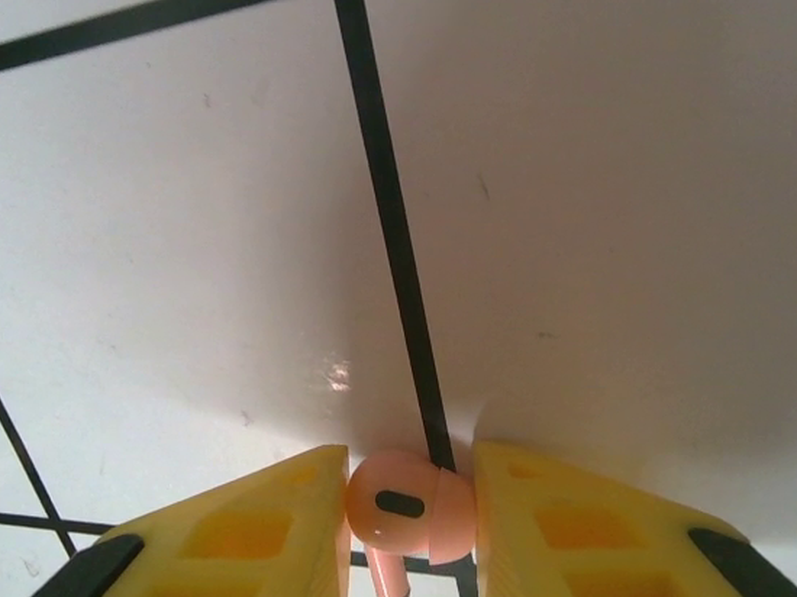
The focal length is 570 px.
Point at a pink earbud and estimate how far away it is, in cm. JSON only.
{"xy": [409, 507], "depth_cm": 8.9}
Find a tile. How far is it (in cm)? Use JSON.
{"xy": [161, 251], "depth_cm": 9.5}
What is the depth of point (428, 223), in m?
0.08
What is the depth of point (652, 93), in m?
0.07
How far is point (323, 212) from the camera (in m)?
0.08
